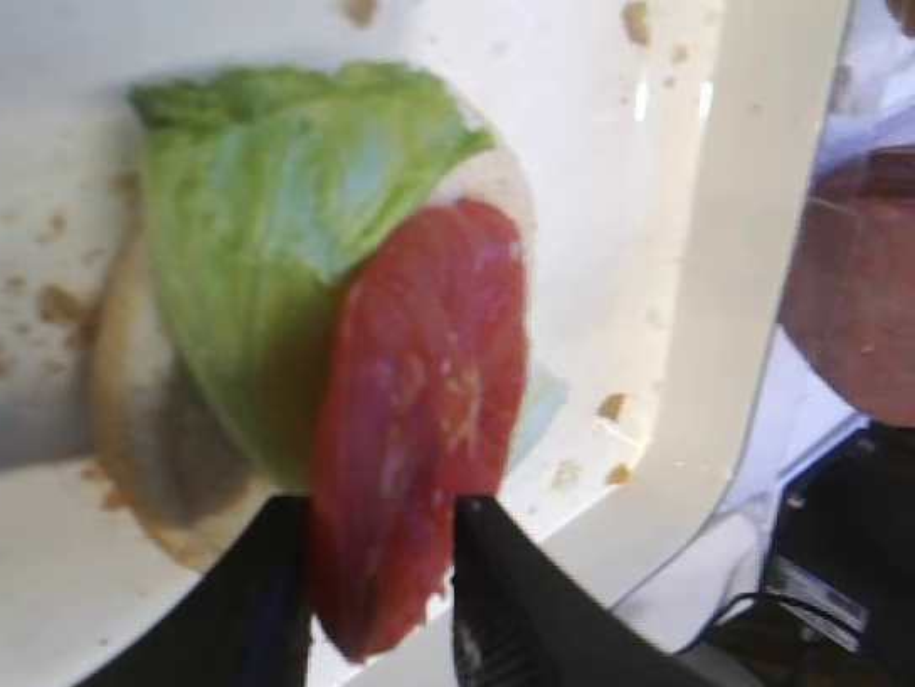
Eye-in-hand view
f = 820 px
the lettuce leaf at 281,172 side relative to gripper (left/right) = Left
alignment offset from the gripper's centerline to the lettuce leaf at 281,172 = 1.4 centimetres left, 5.4 centimetres up
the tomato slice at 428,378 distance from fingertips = 2.7 centimetres
